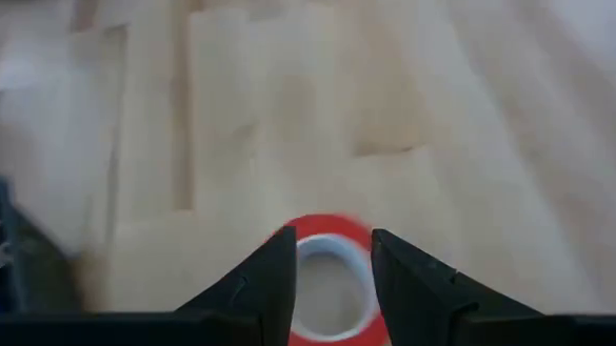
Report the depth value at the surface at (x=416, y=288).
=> I'd estimate 7.2 cm.
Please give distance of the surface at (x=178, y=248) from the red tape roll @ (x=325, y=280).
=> The distance is about 7.8 cm.
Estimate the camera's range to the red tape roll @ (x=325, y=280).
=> The camera is 16.6 cm from the red tape roll @ (x=325, y=280).
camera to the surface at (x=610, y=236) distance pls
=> Looks like 17.1 cm.
